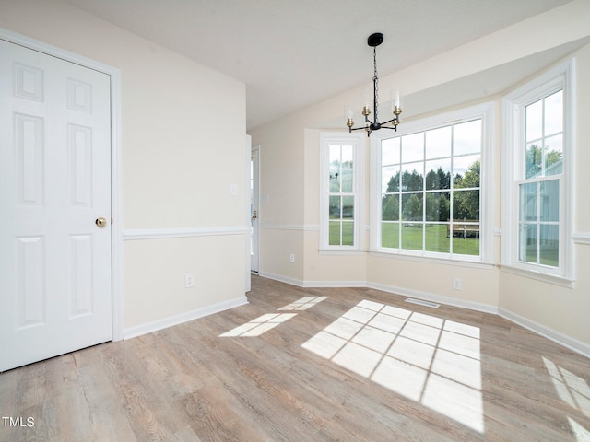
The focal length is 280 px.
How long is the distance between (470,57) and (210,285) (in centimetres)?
334

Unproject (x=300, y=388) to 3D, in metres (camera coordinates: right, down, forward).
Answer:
(0.04, 1.01, 1.69)

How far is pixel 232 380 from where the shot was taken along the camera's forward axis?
176 cm

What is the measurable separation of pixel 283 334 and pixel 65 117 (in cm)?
240

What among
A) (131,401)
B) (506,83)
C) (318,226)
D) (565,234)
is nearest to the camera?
(131,401)

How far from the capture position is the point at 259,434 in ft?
4.38

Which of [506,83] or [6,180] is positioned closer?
[6,180]

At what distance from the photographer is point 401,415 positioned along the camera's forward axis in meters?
1.46

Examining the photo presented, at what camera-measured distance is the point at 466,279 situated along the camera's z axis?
3143mm

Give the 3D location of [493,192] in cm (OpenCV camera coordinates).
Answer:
(213, -30, 298)

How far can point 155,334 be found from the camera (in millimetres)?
2420

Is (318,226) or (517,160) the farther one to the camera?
(318,226)

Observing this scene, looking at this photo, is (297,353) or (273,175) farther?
(273,175)

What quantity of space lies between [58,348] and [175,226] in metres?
1.24

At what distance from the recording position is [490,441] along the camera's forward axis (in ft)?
4.24

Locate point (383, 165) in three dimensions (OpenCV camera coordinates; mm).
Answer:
(1251, -784, 3914)

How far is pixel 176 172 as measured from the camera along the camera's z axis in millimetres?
2662

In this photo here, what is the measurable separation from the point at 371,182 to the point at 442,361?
8.26 feet

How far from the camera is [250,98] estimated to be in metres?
3.64

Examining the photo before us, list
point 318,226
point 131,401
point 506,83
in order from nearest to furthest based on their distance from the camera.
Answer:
point 131,401 < point 506,83 < point 318,226

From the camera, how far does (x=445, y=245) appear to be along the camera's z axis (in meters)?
3.36

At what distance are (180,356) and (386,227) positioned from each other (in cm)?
297

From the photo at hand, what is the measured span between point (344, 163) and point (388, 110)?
96cm
